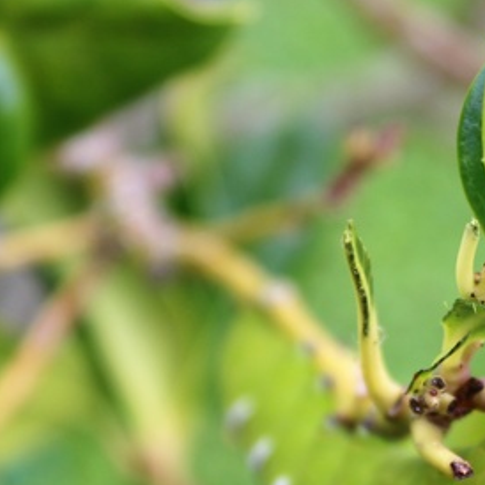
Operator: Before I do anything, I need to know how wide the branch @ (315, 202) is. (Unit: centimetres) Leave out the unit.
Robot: 0.3
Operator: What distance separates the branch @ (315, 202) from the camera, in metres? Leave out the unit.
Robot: 0.295
